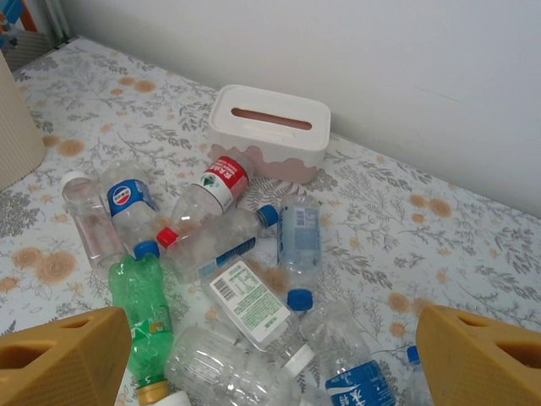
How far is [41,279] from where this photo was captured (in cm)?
42.3

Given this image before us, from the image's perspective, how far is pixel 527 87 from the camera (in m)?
0.506

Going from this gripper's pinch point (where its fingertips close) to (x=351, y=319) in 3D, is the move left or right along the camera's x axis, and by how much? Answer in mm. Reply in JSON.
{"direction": "right", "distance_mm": 98}

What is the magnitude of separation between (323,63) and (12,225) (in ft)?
1.839

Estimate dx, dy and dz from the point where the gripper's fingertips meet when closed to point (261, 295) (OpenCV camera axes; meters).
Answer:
(-0.013, 0.080, 0.313)

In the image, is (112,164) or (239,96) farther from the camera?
(239,96)

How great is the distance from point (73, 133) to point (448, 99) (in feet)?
2.137

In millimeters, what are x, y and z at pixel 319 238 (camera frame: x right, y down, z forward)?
(65, 50, 454)

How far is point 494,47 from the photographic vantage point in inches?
19.18

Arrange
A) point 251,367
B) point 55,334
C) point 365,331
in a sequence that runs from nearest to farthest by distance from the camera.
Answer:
point 55,334 → point 251,367 → point 365,331

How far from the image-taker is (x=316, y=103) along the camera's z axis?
0.568 meters

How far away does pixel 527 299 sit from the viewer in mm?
497

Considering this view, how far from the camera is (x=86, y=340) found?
74mm

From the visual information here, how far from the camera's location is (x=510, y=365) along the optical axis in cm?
6.2

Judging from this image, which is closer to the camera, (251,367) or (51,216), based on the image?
(251,367)

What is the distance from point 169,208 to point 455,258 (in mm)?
455

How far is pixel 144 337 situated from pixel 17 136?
1.129 ft

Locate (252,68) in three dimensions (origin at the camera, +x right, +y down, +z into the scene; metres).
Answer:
(-0.039, -0.273, 0.680)

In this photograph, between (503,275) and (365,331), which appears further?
(503,275)

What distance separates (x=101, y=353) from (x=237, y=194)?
0.419 meters

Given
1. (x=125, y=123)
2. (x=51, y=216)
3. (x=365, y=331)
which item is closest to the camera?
(x=365, y=331)

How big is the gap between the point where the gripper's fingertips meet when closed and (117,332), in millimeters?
42

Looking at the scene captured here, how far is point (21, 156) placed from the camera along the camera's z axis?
0.484m

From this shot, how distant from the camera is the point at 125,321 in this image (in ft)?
0.306

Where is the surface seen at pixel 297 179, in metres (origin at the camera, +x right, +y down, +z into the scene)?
(0.043, -0.038, 0.560)

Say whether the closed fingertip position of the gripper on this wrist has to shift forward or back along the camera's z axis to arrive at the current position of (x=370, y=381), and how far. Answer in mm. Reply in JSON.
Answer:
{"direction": "forward", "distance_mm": 249}

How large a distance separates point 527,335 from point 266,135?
46.0 centimetres
